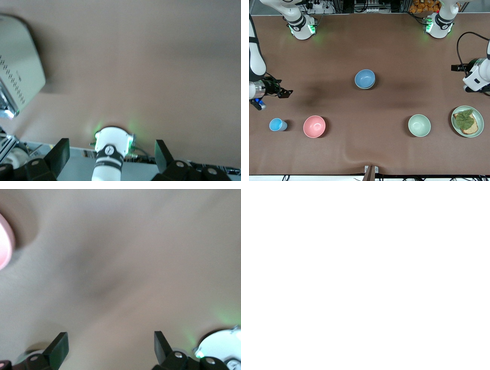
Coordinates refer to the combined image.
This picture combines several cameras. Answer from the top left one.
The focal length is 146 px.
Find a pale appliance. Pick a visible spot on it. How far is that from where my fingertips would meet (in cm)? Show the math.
Where the fingertips would meet: pixel (112, 147), depth ≈ 16.4 cm
Pale appliance: pixel (16, 72), depth ≈ 39.5 cm
Ahead = object depth - fingertip depth = 39.5 - 16.4 = 23.1 cm
Right of the fingertips ≈ -27.7 cm
Down from the fingertips ≈ -11.7 cm
Distance = √(ahead² + right² + down²) = √(23.1² + (-27.7)² + (-11.7)²) = 37.9 cm
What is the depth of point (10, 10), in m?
0.414
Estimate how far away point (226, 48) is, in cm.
40.6
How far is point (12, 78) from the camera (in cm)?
38.5
